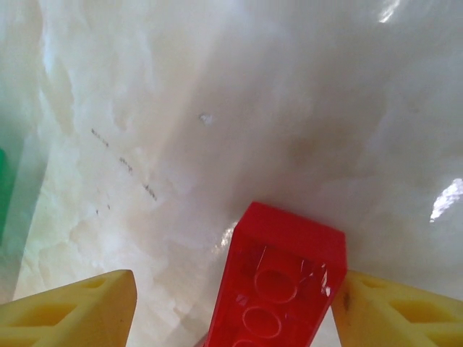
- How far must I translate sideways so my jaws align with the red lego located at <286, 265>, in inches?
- Right: 0.6 in
